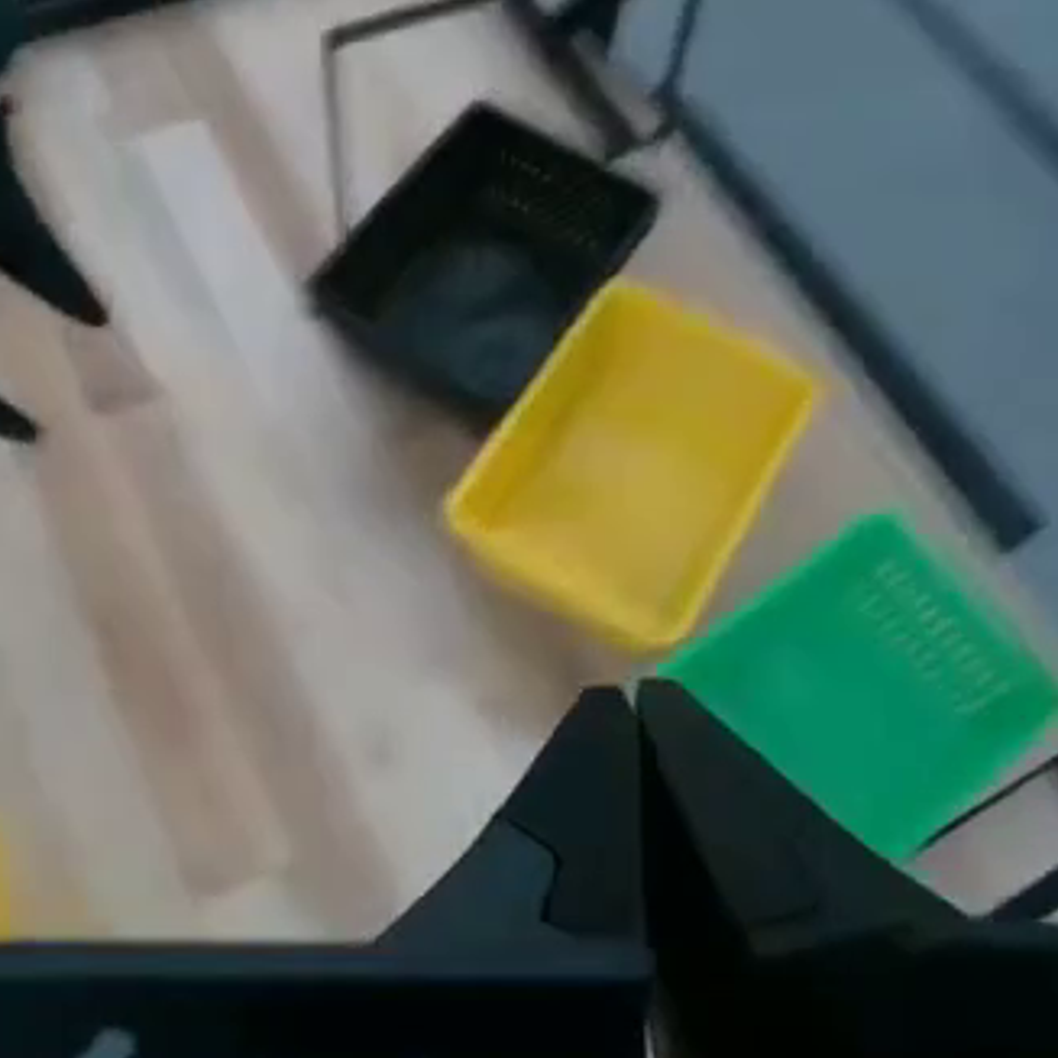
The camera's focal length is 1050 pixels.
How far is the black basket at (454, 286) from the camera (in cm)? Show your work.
True span ≈ 14.7 cm
Opposite edges: (391, 366), (564, 148)
Span in the image = sqrt((564 - 391)^2 + (366 - 148)^2) = 278 px
Distance = focal length * true span / span in the image = 1050 * 14.7 / 278 = 55.5 cm
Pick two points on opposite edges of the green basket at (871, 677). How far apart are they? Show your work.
True span ≈ 11.6 cm
Opposite edges: (771, 587), (983, 791)
Span in the image = sqrt((983 - 771)^2 + (791 - 587)^2) = 294 px
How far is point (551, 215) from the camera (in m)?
0.565
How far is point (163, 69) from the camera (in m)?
0.677
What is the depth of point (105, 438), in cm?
55.9
